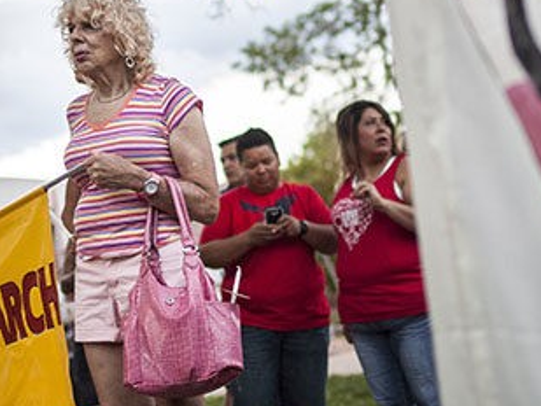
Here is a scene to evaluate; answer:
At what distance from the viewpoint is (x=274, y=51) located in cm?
2705

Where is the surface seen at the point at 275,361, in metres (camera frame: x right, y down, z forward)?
(0.03, 0.75, 5.40)

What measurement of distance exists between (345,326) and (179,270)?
1.90 m

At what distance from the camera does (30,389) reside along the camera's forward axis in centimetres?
394

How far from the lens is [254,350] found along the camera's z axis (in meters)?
5.37

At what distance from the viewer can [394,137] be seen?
5500 millimetres

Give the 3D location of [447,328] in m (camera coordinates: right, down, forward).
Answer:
(0.32, 0.22, 2.02)

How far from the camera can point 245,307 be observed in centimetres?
545

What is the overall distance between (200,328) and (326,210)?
236 cm

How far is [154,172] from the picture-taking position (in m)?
3.64

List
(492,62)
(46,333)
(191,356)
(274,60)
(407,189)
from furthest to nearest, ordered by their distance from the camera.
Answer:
(274,60)
(407,189)
(46,333)
(191,356)
(492,62)

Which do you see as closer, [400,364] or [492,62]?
[492,62]

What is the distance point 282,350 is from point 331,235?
1.99 feet

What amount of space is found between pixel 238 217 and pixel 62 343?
6.50 ft

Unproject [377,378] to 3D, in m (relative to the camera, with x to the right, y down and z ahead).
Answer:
(0.48, 0.79, 5.07)

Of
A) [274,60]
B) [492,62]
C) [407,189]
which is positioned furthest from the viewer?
[274,60]

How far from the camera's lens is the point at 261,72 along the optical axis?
27375 mm

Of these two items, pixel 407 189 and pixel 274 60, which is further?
pixel 274 60

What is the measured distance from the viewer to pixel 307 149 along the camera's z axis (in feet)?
136

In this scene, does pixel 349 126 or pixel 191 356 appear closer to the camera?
pixel 191 356

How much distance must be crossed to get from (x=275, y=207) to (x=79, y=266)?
1.77 metres

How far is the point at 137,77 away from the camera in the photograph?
3858 mm

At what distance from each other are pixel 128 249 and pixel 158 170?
276 mm
